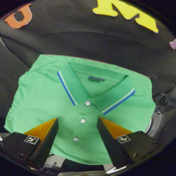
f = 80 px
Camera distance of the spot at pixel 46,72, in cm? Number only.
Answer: 20.0
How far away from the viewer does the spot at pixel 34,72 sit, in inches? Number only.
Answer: 8.0
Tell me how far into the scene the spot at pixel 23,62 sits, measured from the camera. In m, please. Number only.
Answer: 0.613
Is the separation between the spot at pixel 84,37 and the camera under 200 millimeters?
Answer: no
